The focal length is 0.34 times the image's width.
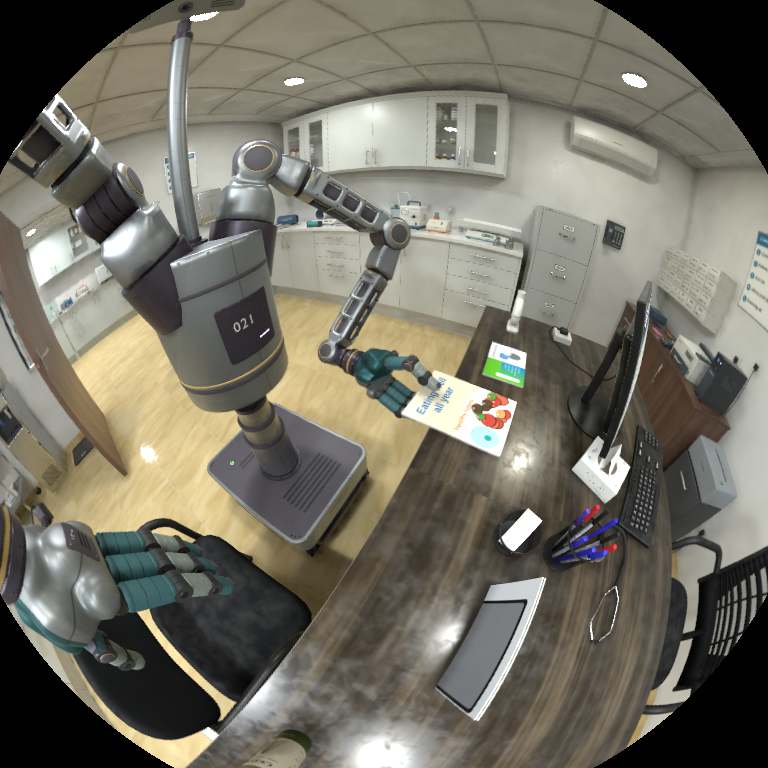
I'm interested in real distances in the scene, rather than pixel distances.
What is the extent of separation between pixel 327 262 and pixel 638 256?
317.6 cm

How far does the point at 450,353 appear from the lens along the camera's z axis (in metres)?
2.184

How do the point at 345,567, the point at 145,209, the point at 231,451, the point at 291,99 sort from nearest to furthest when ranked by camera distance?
the point at 145,209, the point at 345,567, the point at 231,451, the point at 291,99

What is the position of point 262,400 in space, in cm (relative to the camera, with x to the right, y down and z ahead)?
(-40.3, 5.5, 81.2)

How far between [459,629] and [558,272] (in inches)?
83.44

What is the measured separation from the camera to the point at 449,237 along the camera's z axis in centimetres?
183.2

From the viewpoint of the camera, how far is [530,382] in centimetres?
77.2

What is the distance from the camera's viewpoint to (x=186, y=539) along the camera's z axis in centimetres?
95.5

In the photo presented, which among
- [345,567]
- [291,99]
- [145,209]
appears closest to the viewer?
[145,209]

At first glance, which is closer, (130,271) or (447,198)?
(130,271)

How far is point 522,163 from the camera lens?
5.036 feet

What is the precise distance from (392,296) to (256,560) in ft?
7.721

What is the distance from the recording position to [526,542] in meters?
0.406

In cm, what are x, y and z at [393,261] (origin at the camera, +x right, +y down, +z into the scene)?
(3.1, -39.4, 78.6)

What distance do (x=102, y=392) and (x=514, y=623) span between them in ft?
12.248

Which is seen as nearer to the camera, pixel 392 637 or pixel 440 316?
pixel 392 637

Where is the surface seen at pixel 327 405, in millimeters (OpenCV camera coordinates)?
(-377, 143, 1729)

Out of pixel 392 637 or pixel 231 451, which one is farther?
pixel 231 451

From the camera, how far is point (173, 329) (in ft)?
1.408

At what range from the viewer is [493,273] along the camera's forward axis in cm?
185.8

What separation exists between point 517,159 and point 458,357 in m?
1.970

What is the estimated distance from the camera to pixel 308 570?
3.112ft

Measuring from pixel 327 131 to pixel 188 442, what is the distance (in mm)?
3095
